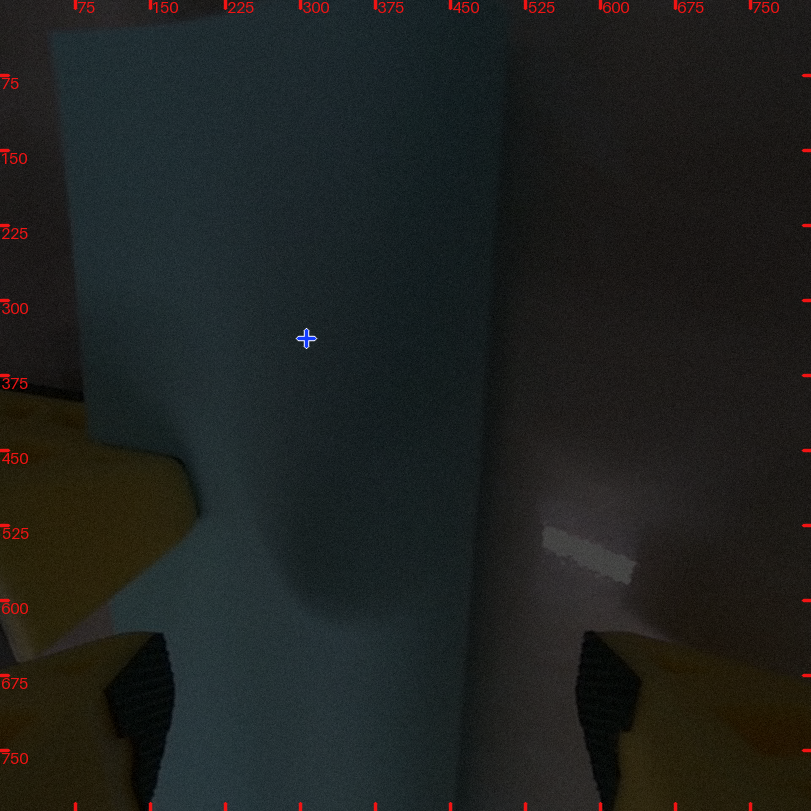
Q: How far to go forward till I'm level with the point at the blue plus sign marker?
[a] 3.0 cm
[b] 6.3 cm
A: [a]
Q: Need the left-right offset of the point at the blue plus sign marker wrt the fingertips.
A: 1.1 cm left
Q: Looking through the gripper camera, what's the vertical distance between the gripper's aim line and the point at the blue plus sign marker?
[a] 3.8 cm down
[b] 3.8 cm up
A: [b]
